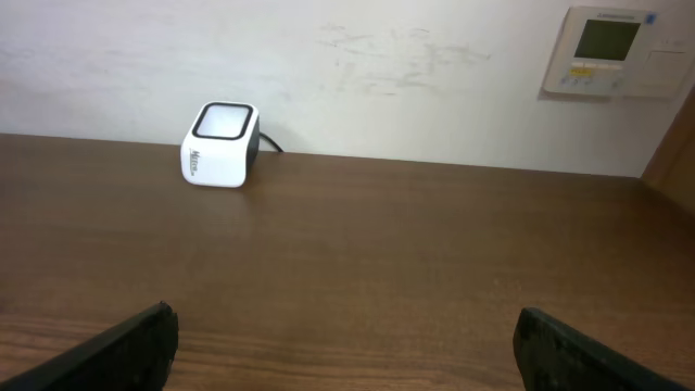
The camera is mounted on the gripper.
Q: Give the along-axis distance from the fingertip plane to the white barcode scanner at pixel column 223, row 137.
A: 0.407 m
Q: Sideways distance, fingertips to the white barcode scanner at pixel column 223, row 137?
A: Left 0.172 m
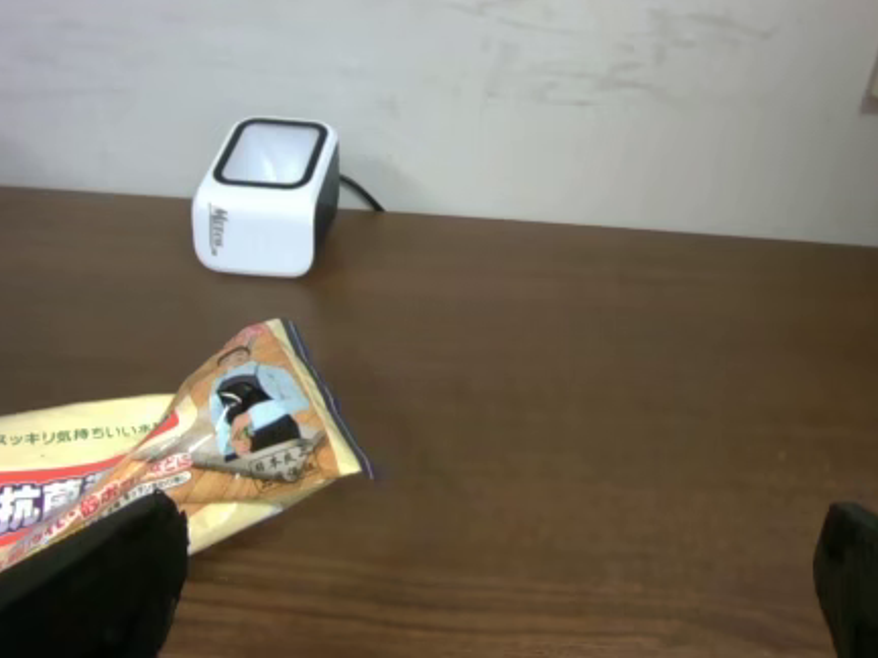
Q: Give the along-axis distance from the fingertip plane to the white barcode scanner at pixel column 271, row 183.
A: 0.406 m
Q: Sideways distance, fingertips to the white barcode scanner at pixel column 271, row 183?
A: Left 0.172 m
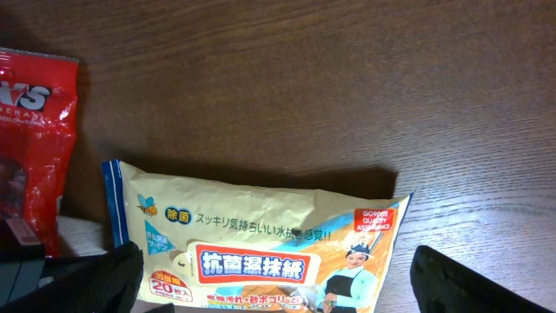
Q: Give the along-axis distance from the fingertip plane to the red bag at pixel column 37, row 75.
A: 0.137 m
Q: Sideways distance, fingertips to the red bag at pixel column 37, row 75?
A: Left 0.175 m
